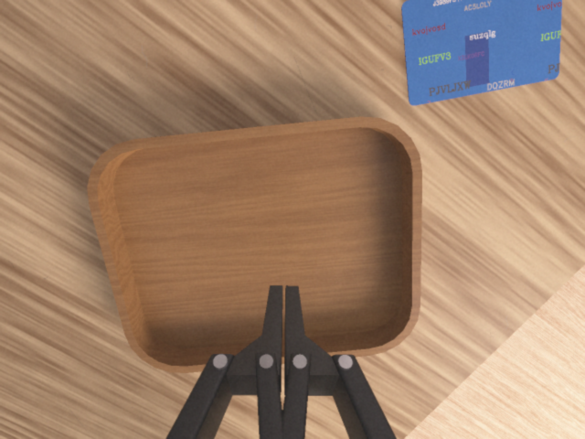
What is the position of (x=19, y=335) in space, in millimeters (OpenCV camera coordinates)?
(-189, 80, 229)

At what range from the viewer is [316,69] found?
0.186 meters

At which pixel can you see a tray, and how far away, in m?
(260, 231), 0.209 m

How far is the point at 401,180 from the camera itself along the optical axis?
0.202m

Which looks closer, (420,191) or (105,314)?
(420,191)

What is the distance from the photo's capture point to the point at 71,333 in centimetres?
23.0

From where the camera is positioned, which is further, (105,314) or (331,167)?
(105,314)

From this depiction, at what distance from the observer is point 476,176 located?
0.205 meters

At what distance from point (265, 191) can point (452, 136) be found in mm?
117

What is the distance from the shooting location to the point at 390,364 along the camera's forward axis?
0.795 ft

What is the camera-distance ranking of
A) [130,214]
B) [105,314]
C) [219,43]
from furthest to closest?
1. [105,314]
2. [130,214]
3. [219,43]

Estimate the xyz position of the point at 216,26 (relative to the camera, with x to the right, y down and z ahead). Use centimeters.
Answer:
(-4.1, -10.4, 17.9)

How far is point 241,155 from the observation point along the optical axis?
0.195m

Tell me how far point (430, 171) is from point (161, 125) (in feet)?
0.536

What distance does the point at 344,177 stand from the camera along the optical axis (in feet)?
0.657

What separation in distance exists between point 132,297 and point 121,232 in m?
0.042

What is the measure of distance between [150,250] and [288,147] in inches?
4.28

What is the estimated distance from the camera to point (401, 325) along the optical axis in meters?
0.215

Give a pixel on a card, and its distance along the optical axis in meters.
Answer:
(478, 46), 0.184 meters
